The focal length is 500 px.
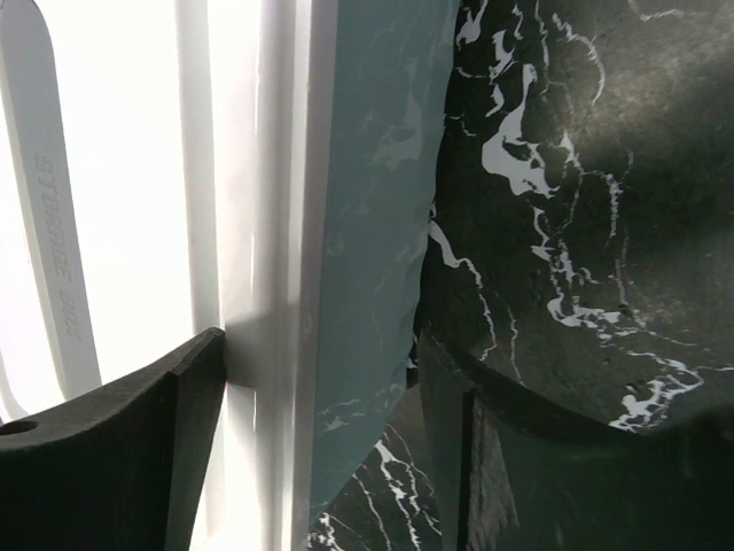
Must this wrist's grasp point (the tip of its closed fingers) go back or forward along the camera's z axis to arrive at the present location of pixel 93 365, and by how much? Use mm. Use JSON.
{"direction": "forward", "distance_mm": 46}

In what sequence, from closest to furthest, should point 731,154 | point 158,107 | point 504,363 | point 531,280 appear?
point 158,107, point 731,154, point 531,280, point 504,363

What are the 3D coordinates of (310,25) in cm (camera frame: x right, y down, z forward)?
(-1.2, -5.2, 10.3)

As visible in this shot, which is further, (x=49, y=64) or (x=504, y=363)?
(x=504, y=363)

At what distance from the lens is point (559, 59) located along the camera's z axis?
214 millimetres

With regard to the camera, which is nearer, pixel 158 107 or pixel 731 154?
pixel 158 107

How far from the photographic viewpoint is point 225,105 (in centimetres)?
11.2

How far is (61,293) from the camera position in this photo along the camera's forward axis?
18.9cm

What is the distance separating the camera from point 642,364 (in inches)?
9.17

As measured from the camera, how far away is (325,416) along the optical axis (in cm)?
16.7

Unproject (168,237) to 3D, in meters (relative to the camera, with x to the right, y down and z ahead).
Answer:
(-0.056, -0.011, 0.137)

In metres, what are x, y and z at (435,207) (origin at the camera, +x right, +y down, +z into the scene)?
(0.036, -0.036, 0.264)

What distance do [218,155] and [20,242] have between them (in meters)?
0.13

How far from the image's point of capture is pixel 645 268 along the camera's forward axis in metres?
0.22

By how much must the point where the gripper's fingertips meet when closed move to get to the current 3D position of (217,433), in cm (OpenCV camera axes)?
(-3.3, 3.1, 0.6)

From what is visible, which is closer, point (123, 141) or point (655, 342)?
point (123, 141)

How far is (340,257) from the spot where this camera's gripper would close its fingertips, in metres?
0.03

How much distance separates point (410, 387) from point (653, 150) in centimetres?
18.0

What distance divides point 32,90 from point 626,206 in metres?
0.23

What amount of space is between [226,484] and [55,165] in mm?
121

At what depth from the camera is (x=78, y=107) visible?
0.14 metres

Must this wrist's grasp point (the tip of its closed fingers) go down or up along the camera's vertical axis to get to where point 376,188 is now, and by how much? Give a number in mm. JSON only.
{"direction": "up", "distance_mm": 45}

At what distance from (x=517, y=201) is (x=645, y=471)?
20.8 cm

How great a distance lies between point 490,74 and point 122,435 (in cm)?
21.5

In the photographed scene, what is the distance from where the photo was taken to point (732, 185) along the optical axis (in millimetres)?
196

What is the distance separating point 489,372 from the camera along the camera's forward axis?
0.10 meters

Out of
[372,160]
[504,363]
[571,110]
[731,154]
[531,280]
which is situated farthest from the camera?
[504,363]
